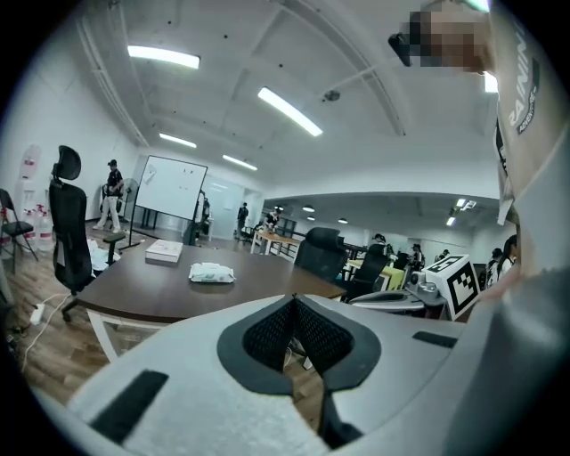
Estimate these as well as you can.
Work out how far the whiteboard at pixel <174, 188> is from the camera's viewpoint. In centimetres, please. 172.8 centimetres.
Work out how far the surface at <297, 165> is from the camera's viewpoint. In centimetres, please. 439.1 centimetres.
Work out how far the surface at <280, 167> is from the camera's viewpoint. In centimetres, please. 526.3 centimetres.
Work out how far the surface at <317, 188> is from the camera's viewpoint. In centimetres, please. 353.0 centimetres.
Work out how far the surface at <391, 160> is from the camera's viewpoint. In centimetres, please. 206.4 centimetres.
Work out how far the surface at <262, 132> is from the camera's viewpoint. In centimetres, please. 360.6 centimetres.
